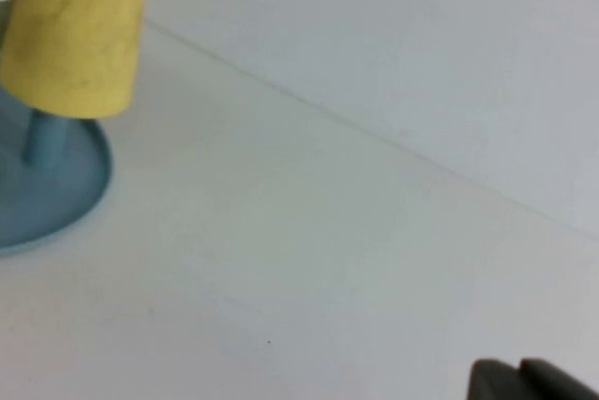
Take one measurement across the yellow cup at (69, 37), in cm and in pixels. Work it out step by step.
True size ≈ 7.2 cm
Edges: (7, 29), (139, 47)
Size in the image = sqrt((139 - 7)^2 + (47 - 29)^2) = 133 px
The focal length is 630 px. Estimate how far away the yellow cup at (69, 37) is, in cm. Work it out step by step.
Distance = focal length * true size / size in the image = 630 * 7.2 / 133 = 34.1 cm
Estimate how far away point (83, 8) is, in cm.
34.1
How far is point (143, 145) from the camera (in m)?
0.468
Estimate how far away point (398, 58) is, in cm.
58.7
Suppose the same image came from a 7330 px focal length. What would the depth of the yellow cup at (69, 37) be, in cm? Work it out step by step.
Distance = focal length * true size / size in the image = 7330 * 7.2 / 133 = 396.8 cm
